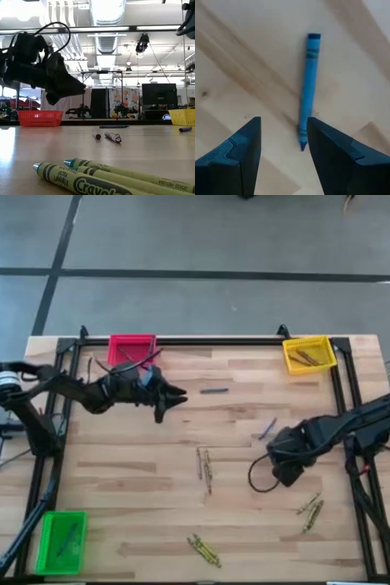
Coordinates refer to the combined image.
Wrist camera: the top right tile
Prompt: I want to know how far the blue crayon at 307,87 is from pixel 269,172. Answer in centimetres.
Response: 8.4 centimetres

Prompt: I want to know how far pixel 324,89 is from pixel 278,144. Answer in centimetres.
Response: 5.9 centimetres

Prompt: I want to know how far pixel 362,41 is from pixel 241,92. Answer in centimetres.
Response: 9.3 centimetres

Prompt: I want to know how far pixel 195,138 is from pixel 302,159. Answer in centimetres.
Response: 9.2 centimetres

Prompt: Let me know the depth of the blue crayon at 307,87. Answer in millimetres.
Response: 132 millimetres

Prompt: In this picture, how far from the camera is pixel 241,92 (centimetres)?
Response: 12.8 centimetres

